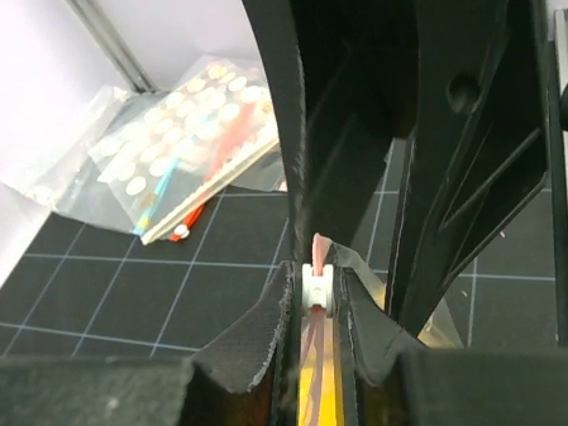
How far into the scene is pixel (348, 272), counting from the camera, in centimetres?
13.1
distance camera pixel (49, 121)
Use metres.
0.818
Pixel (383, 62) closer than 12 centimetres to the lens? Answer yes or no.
No.
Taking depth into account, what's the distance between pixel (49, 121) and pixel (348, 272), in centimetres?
80.4
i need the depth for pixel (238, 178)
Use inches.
26.1
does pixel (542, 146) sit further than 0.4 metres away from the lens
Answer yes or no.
No.
